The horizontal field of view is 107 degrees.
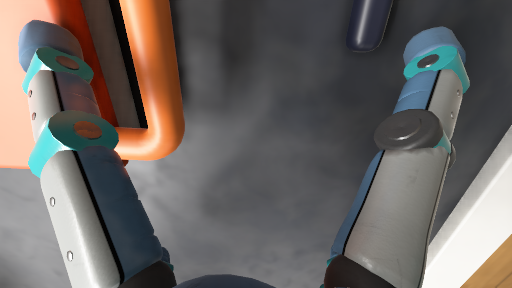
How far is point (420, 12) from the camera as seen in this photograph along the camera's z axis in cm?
10.1

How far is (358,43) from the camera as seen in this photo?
0.311 ft

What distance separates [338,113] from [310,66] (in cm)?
3.7

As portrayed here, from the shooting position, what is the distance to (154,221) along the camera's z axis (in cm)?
17.8

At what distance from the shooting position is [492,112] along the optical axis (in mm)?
126

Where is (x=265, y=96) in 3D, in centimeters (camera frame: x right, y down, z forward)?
(0.6, -3.1, 12.2)

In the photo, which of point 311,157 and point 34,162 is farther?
point 311,157

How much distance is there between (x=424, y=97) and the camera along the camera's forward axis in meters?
0.05

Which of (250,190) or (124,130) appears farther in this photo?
(250,190)

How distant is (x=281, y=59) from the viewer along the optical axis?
0.368 ft

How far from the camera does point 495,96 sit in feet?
0.40

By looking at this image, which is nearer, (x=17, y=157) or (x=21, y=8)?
(x=21, y=8)

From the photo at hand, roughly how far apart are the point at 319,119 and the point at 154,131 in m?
0.10

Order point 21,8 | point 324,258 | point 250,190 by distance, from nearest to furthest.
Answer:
point 21,8 < point 250,190 < point 324,258

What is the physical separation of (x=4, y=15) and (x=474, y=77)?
229 millimetres

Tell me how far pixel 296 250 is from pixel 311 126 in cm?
13.8

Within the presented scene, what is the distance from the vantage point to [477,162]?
14.4cm

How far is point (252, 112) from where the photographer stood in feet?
0.42

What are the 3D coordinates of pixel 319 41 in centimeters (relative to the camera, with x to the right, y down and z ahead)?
(3.6, -5.8, 10.8)

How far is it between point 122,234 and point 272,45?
0.357 ft

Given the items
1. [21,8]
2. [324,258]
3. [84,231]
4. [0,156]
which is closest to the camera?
[84,231]

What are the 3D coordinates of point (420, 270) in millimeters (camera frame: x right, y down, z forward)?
(33, 25, 38)
